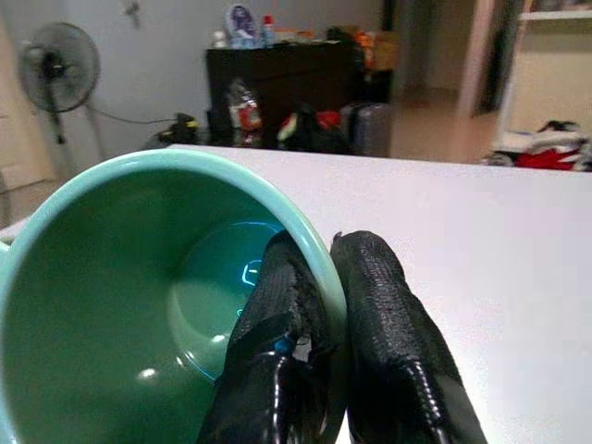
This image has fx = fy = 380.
**Which sits closer to the camera, point (553, 407) or point (507, 334), in this frame?**
For point (553, 407) versus point (507, 334), closer to the camera is point (553, 407).

**Seen from the camera, which is farther off, point (236, 174) or point (93, 368)?**
Of the pair point (236, 174) and point (93, 368), the one farther out is point (93, 368).

**Work out how far point (101, 372) is from the camera's viewpoint. Give it in inches.**
The distance between the lens and point (101, 372) is 4 inches.

**Quick one: depth of point (56, 422)? Give it in inches.**
By my estimate, point (56, 422) is 4 inches from the camera.

**How long would a straight line from point (342, 326) to point (93, 368) be? Give it in inches.**
The straight-line distance between point (342, 326) and point (93, 368) is 3 inches.

**What distance separates point (101, 372) from point (236, 174)? Give it in inches.**
Straight-line distance, point (101, 372) to point (236, 174): 3 inches.

**How far away from the viewer does point (342, 326) sit? Give it in inches.**
The distance from the camera to point (342, 326) comes out to 3 inches.

